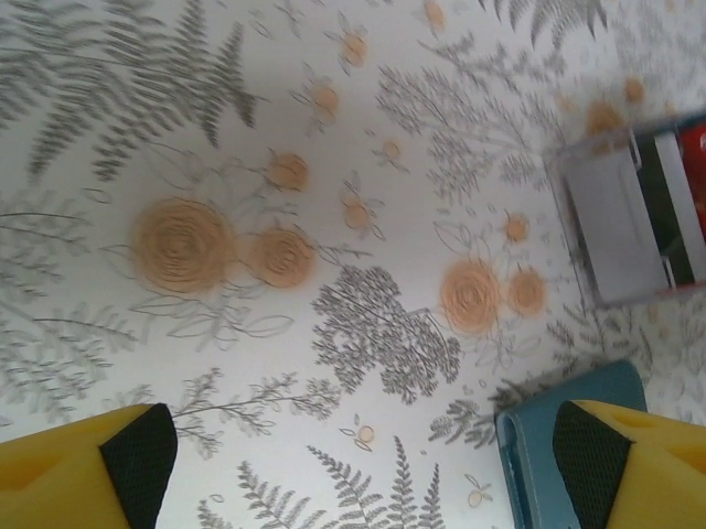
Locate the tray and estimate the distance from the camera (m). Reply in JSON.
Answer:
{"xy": [613, 226], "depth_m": 0.254}

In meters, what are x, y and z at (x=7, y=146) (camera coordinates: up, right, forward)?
(0.043, -0.126, 0.154)

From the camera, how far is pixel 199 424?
170mm

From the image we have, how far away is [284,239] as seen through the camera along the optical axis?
0.19 metres

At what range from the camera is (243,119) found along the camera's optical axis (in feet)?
0.63

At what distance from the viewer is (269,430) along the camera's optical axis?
0.594ft

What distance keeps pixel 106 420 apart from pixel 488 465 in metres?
0.20

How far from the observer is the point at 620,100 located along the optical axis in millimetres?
315

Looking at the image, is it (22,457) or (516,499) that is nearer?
(22,457)

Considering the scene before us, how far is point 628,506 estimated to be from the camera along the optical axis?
0.07 metres

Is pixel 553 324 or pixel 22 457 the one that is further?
pixel 553 324

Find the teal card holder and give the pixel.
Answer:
(546,442)

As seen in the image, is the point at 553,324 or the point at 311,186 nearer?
the point at 311,186

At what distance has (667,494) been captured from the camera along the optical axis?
61mm

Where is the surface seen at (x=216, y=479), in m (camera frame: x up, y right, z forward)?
(-0.086, -0.056, 0.170)

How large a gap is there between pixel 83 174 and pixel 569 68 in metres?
0.30

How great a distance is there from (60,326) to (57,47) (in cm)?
10.7

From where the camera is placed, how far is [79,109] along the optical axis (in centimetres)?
16.5

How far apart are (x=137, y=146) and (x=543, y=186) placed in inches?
8.94
